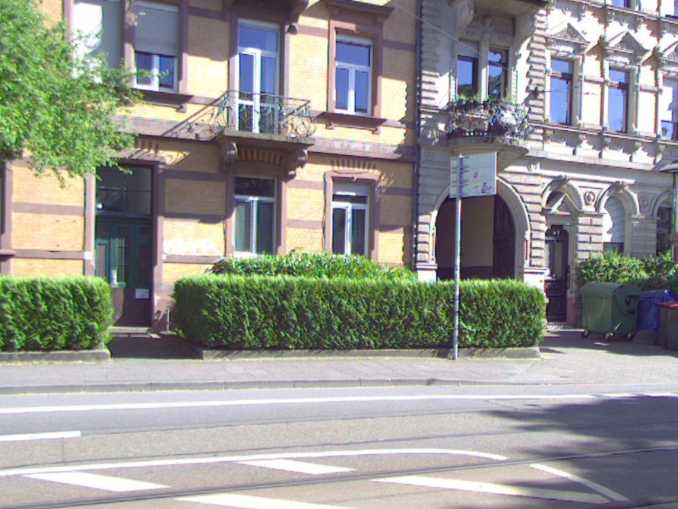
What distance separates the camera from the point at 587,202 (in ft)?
74.1

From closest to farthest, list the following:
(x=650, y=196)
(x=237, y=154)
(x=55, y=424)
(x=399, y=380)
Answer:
(x=55, y=424), (x=399, y=380), (x=237, y=154), (x=650, y=196)

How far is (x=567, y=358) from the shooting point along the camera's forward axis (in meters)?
14.0

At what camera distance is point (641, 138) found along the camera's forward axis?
2338 centimetres

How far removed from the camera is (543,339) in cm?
1713

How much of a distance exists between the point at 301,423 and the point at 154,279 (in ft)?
35.4

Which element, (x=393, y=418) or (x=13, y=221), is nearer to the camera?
(x=393, y=418)

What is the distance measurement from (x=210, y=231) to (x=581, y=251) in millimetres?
11225

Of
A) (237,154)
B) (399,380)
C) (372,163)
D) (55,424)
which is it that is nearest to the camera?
(55,424)

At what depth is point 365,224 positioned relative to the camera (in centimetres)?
1983

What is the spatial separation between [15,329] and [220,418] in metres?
5.68

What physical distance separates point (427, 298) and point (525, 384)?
3757 millimetres

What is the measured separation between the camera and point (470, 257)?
24497mm

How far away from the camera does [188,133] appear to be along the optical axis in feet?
59.2

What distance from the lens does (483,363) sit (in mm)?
12753

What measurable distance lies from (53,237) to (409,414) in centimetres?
1159

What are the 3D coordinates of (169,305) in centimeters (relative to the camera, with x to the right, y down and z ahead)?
(-394, 116, 1774)

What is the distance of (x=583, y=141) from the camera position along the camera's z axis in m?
22.5

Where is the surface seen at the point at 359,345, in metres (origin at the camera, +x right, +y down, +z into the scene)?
(0.40, 1.60, 13.64)

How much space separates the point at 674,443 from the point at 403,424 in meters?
2.64

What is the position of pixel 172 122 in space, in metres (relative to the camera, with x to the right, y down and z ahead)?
(-3.86, -2.95, 17.99)

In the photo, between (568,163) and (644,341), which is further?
(568,163)

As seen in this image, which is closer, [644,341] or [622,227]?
[644,341]
